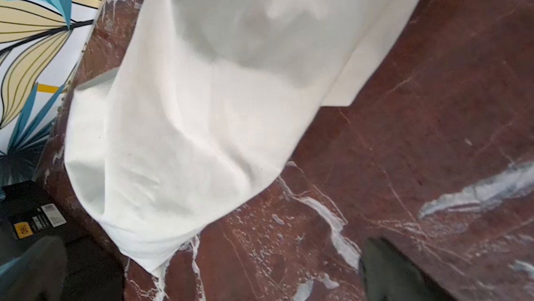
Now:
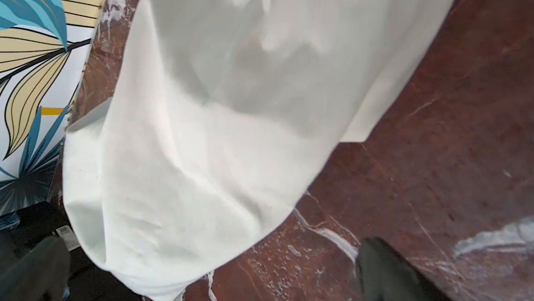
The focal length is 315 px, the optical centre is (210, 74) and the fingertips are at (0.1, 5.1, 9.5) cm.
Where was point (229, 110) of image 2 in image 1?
[235, 65]
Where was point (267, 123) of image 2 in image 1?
[269, 75]
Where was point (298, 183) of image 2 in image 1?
[288, 139]
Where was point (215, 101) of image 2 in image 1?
[222, 58]
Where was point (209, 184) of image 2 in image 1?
[206, 144]
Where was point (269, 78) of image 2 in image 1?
[272, 39]
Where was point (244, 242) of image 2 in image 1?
[234, 200]
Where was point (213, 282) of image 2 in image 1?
[198, 254]
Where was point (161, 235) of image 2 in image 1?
[158, 191]
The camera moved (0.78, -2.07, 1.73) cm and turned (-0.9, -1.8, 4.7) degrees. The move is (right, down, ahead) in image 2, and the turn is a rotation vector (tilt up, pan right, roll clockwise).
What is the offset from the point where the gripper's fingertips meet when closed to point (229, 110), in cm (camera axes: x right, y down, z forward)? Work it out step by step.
Match in image 1: (235, 65)
Lens distortion: small
Corrected for the turn = (235, 65) rotated by (0.9, 1.8, -4.7) degrees = (244, 58)
Disparity in y = 58 - 110 = -52 px
Pixels from centre = 58 - 74 = -16 px
Depth = (focal length × move down - pixels from centre × move ahead) / disparity = (315 × (-2.07) - (-16) × 1.73) / (-52) = (-652.05 - (-27.68)) / (-52) = -624.37 / (-52) = 12.0 cm
Right of the camera = (x - centre x) × depth / focal length = (229 - 210) × 12.0 / 315 = 0.7 cm
Down from the camera = (y - centre y) × depth / focal length = (110 - 74) × 12.0 / 315 = 1.4 cm
Offset = (right, down, depth) - fingertips = (0.7, 1.4, 12.0) - (0.1, 5.1, 9.5) = (0.6, -3.7, 2.5) cm
Would the fingertips close on that exact spot? no
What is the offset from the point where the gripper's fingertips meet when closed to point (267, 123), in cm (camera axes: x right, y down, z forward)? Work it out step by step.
Match in image 1: (269, 75)
Lens distortion: small
Corrected for the turn = (269, 75) rotated by (0.9, 1.8, -4.7) degrees = (279, 65)
Disparity in y = 65 - 123 = -58 px
Pixels from centre = 65 - 74 = -9 px
Depth = (focal length × move down - pixels from centre × move ahead) / disparity = (315 × (-2.07) - (-9) × 1.73) / (-58) = (-652.05 - (-15.57)) / (-58) = -636.48 / (-58) = 11.0 cm
Right of the camera = (x - centre x) × depth / focal length = (267 - 210) × 11.0 / 315 = 2.0 cm
Down from the camera = (y - centre y) × depth / focal length = (123 - 74) × 11.0 / 315 = 1.7 cm
Offset = (right, down, depth) - fingertips = (2.0, 1.7, 11.0) - (0.1, 5.1, 9.5) = (1.9, -3.4, 1.5) cm
Would the fingertips close on that exact spot? no
